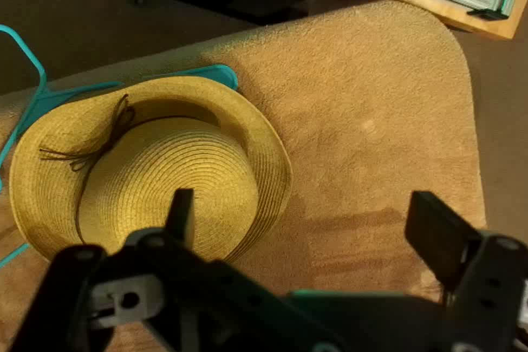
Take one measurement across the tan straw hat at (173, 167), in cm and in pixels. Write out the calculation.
Real span ≈ 32.8 cm
Edge pixels: (11, 167), (290, 168)
Span in the image = √((290 - 11)² + (168 - 167)²) = 279 px
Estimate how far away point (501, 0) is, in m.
0.541
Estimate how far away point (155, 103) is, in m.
0.450
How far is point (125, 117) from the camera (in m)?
0.442
